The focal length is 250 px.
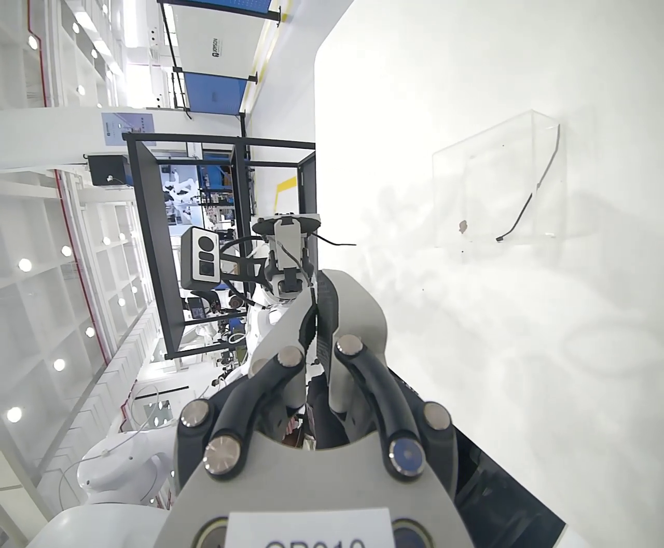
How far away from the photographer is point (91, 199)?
365.6cm

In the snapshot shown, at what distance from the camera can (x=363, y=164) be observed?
430 millimetres

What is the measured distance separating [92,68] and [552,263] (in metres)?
6.01

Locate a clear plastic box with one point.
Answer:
(467,177)

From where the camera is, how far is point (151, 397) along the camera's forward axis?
14.044 ft

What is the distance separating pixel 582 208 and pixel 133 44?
233.58 inches

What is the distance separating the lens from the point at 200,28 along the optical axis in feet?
7.28

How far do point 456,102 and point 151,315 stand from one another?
5.98m

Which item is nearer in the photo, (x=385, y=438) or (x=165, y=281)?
(x=385, y=438)

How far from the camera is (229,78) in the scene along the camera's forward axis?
3.06 m

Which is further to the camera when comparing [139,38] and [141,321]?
[141,321]

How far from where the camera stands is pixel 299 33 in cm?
194.2

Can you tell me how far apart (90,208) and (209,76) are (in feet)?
9.43

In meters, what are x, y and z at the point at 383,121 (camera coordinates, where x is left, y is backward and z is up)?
(-0.091, -0.361, 0.225)

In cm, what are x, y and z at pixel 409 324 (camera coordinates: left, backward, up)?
(-12.9, -36.7, -7.9)

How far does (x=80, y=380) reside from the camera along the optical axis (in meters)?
3.41

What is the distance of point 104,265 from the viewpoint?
424.0 cm

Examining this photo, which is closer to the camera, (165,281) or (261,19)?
(165,281)
